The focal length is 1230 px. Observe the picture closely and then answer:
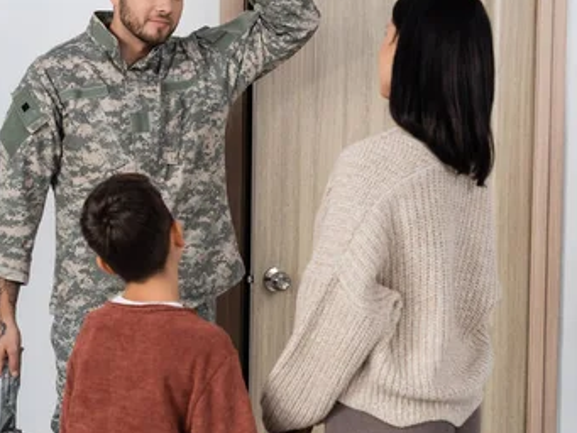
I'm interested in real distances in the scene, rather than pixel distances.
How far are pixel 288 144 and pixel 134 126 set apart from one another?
0.61 m

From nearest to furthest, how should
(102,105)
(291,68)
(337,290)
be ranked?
(337,290) → (102,105) → (291,68)

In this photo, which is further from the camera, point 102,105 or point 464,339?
point 102,105

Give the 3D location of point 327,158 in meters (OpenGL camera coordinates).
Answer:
(0.10, 0.15, -3.19)

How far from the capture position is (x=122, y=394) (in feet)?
6.50

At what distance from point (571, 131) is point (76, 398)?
5.60 ft

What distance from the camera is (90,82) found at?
105 inches

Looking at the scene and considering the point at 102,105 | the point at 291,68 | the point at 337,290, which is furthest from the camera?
the point at 291,68

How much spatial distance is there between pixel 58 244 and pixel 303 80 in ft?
2.65

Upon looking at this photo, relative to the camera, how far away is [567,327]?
327cm

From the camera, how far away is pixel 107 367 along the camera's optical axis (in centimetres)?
199

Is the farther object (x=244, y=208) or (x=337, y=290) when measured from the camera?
(x=244, y=208)

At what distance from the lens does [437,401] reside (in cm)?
200

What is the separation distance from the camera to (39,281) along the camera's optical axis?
3.22m

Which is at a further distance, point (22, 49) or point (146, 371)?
point (22, 49)

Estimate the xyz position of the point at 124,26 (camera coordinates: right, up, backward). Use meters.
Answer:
(-0.36, 0.42, -2.69)

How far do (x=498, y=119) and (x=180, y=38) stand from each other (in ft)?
3.05

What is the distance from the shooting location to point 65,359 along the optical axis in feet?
8.95

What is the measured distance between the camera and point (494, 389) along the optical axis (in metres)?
3.28

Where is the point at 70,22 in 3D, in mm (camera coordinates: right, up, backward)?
(-570, 506, -3191)

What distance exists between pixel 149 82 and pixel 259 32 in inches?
11.5

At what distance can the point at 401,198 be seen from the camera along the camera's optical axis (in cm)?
196

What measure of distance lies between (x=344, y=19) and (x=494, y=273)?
46.6 inches
